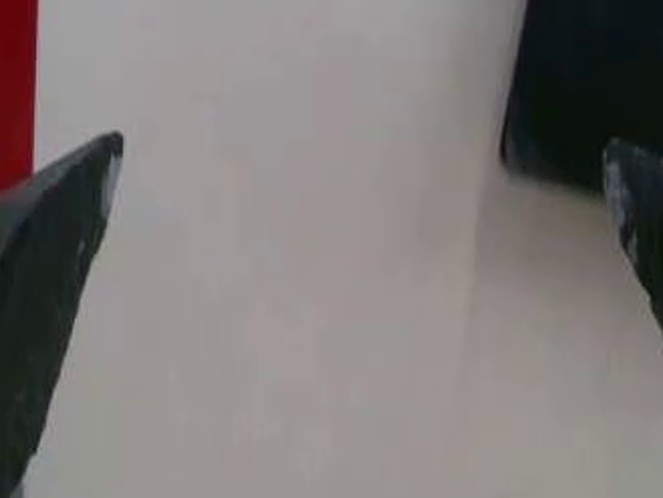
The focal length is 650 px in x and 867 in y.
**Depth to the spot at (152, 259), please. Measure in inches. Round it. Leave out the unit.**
22

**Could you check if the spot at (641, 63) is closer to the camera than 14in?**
No.

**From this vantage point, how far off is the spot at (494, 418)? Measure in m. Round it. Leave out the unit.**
0.59

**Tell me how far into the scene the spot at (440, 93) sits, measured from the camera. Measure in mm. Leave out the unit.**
514

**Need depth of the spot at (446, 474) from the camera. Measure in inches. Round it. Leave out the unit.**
24

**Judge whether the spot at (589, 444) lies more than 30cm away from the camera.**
Yes.

